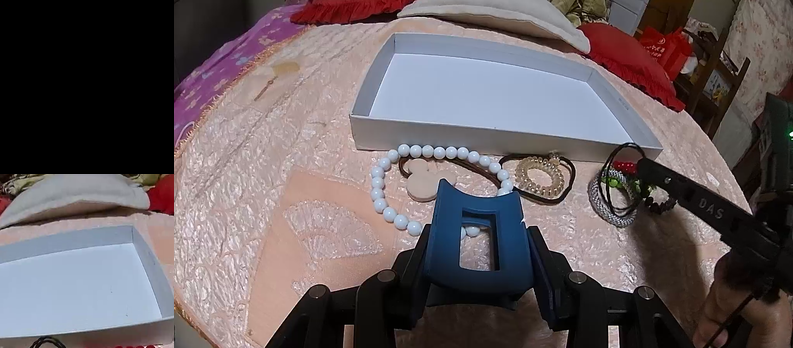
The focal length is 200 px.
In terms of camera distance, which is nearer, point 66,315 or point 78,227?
point 66,315

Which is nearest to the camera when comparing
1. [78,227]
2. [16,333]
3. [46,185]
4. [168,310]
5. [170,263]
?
[168,310]

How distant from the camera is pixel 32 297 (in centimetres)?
23.5

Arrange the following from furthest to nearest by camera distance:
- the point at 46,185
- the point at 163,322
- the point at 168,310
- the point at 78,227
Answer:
the point at 46,185 > the point at 78,227 > the point at 168,310 > the point at 163,322

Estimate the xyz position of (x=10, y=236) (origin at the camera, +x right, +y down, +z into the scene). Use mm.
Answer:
(-191, -69, 470)

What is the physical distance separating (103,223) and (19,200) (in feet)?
0.850

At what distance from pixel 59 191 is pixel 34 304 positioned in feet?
1.116

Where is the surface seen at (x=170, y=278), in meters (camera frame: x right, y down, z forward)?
(0.105, 0.017, 0.229)

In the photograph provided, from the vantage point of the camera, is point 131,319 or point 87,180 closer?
point 131,319

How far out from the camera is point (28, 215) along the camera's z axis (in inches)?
19.40

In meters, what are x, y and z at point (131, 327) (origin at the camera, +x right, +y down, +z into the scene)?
(0.034, 0.049, 0.139)

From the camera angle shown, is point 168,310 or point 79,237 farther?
point 79,237

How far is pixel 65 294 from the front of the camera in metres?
0.231

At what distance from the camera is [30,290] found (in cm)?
25.0

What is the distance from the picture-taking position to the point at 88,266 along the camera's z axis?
0.913 feet

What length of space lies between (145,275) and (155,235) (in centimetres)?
12.4

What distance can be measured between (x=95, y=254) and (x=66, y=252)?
0.171 ft

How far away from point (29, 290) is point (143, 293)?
145mm

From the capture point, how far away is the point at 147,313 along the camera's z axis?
0.608 ft

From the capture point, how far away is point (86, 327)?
0.180 meters

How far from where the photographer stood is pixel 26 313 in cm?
21.0

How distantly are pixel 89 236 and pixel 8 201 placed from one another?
46.8cm

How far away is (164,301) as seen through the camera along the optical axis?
7.05 inches
